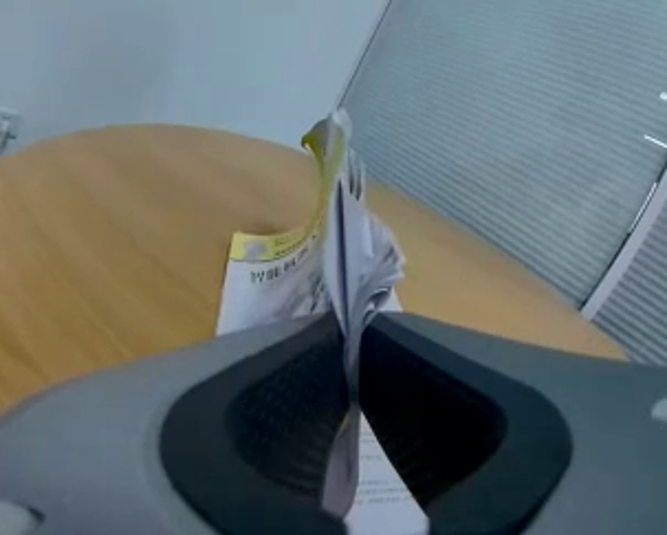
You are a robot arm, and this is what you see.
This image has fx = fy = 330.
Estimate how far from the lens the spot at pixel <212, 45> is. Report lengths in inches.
39.8 inches
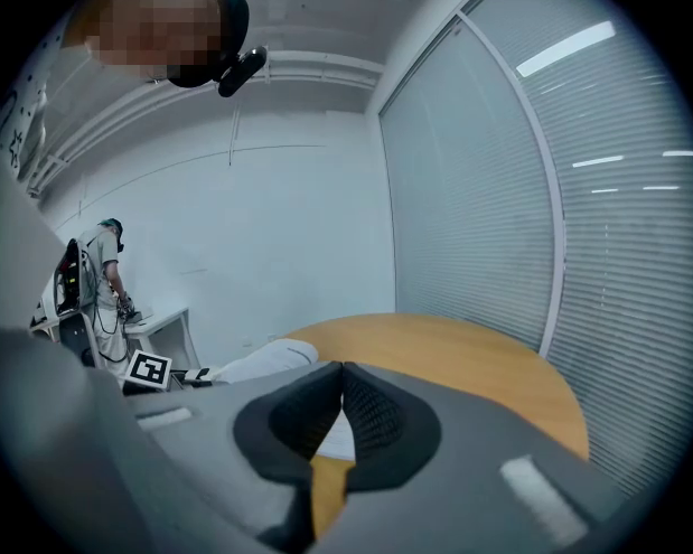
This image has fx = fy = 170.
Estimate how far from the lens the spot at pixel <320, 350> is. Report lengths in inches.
22.5 inches
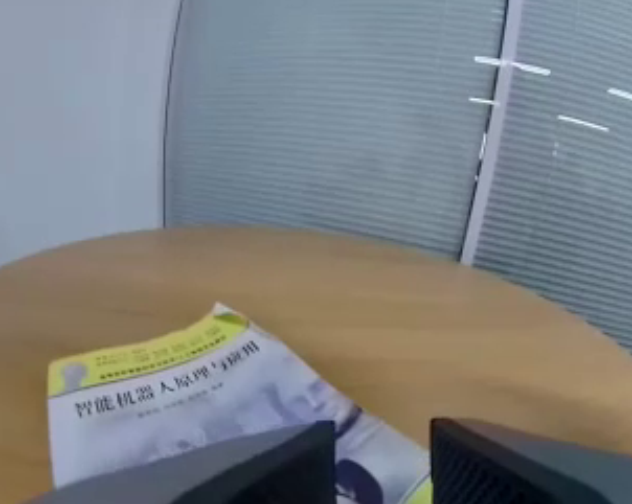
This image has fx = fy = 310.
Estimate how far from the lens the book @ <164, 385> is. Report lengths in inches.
9.2 inches
